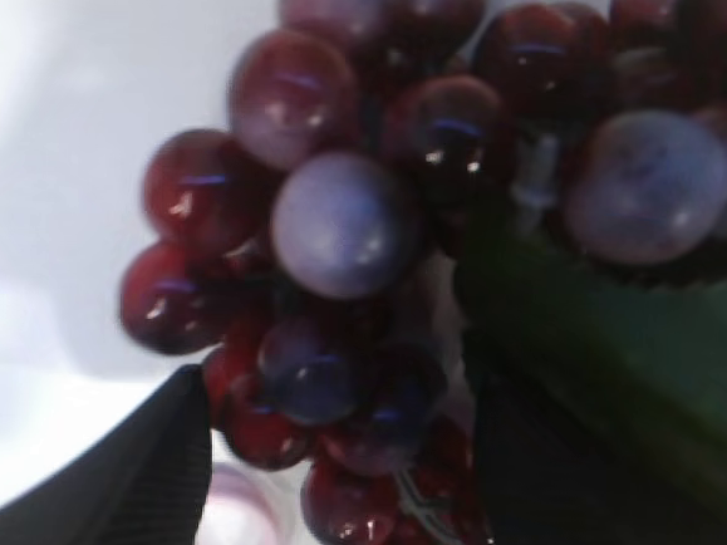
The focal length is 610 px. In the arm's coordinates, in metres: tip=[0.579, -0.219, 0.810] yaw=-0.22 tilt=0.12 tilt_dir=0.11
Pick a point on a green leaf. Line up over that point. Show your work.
Green leaf: at (648, 364)
Spot straight below the gripper: (341, 379)
Gap right in the picture: about 0.033 m
Gap up in the picture: about 0.026 m
Picture right, in the arm's axes = (cos(yaw), sin(yaw)) = (cos(-0.22), sin(-0.22)) = (0.976, -0.218)
Picture up, in the arm's axes = (-sin(yaw), cos(yaw)) = (0.218, 0.976)
Move = gap right * picture right + gap up * picture up = 0.033 * (0.976, -0.218) + 0.026 * (0.218, 0.976) = (0.038, 0.018) m
New position = tip + move = (0.579, -0.219) + (0.038, 0.018) = (0.617, -0.201) m
Distance to move = sqrt(0.038^2 + 0.018^2) = 0.042 m
Lined up already (within 0.02 m)? 0.042 >= 0.02, so no
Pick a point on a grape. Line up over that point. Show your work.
Grape: at (651, 192)
Spot straight below the gripper: (341, 379)
Gap right in the picture: about 0.029 m
Gap up in the picture: about 0.049 m
Picture right, in the arm's axes = (cos(yaw), sin(yaw)) = (cos(-0.22), sin(-0.22)) = (0.976, -0.218)
Picture up, in the arm's axes = (-sin(yaw), cos(yaw)) = (0.218, 0.976)
Move = gap right * picture right + gap up * picture up = 0.029 * (0.976, -0.218) + 0.049 * (0.218, 0.976) = (0.039, 0.042) m
New position = tip + move = (0.579, -0.219) + (0.039, 0.042) = (0.618, -0.177) m
Distance to move = sqrt(0.039^2 + 0.042^2) = 0.057 m
Lined up already (within 0.02 m)? 0.057 >= 0.02, so no
